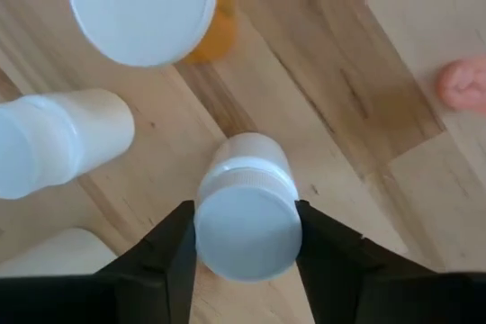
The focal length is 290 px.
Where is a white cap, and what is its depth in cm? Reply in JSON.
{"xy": [146, 31], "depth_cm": 8.6}
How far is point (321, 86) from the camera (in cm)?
14.1
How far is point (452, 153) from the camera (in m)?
0.137
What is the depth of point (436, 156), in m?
0.139
